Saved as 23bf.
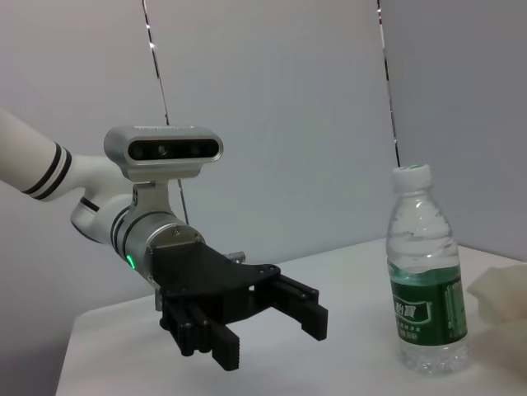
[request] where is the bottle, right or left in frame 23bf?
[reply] Right
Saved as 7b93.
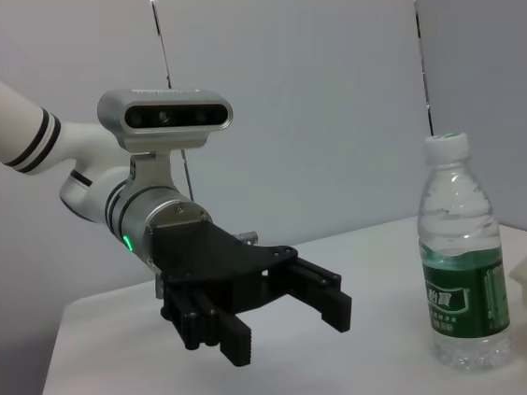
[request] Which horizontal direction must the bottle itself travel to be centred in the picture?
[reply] Left
